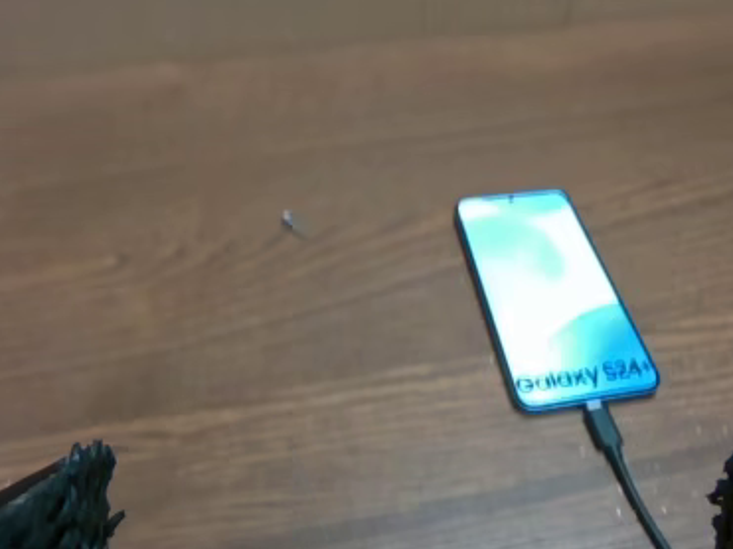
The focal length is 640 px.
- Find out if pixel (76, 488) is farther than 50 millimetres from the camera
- Yes
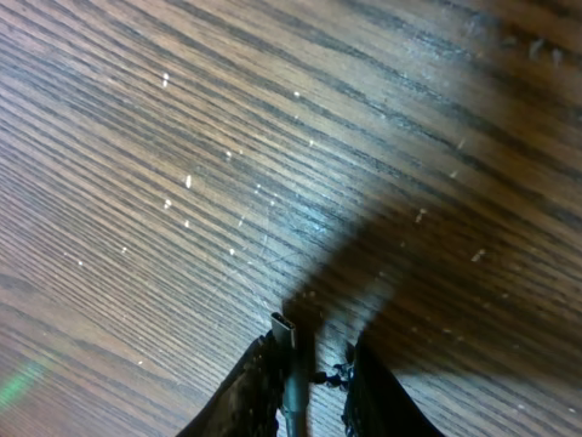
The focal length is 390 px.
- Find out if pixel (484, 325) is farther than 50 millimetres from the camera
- Yes
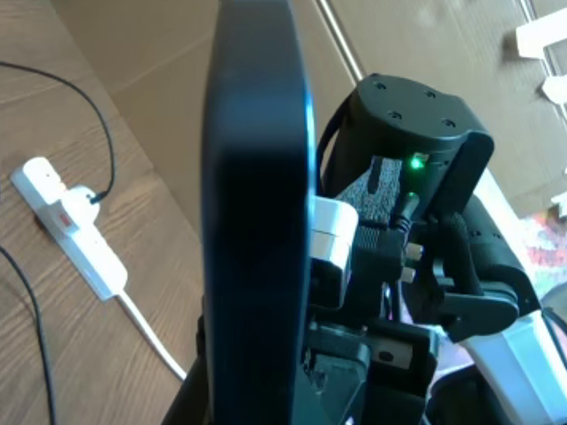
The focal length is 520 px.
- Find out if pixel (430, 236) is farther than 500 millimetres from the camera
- No
